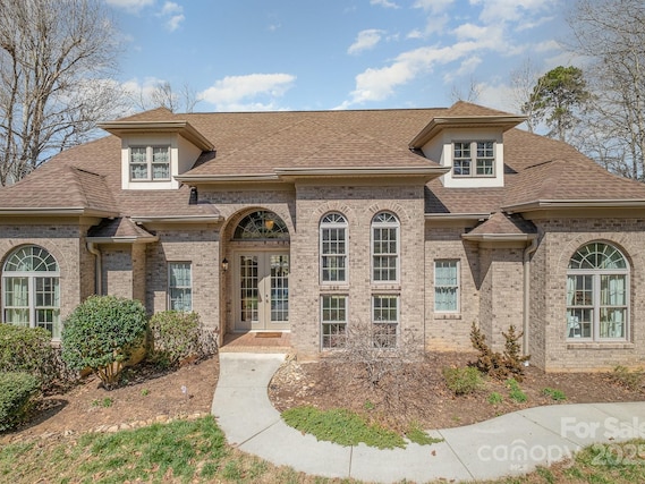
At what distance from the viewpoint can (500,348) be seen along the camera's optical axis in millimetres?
9308

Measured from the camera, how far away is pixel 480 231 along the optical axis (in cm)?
939

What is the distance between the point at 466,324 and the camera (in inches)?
398

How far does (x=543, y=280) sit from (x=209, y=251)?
29.8ft

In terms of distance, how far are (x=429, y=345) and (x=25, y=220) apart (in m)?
11.6

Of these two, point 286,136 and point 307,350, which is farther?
point 286,136

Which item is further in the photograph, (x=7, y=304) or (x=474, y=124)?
(x=474, y=124)

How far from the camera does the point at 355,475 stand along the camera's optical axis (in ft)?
15.6

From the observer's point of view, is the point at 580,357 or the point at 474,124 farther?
the point at 474,124

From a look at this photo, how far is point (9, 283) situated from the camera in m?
8.69

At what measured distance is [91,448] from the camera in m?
5.49

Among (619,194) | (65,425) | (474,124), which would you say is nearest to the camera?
(65,425)

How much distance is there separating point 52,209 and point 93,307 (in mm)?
2858

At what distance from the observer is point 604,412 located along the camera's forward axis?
6.62m

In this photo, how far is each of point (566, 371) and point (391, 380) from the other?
4.91 meters

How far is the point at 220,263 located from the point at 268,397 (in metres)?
4.41

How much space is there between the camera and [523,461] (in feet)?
16.7

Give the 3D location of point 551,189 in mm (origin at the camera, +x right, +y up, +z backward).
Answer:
(5762, 1320, -8598)

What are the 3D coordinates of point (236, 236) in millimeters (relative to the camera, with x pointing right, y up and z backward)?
(-2893, 199, -11219)

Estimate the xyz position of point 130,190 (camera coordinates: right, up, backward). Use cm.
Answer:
(-616, 165, -1068)

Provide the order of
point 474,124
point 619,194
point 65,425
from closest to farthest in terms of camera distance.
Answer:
1. point 65,425
2. point 619,194
3. point 474,124

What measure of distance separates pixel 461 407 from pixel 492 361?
2081 mm

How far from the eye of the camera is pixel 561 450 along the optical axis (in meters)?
5.36
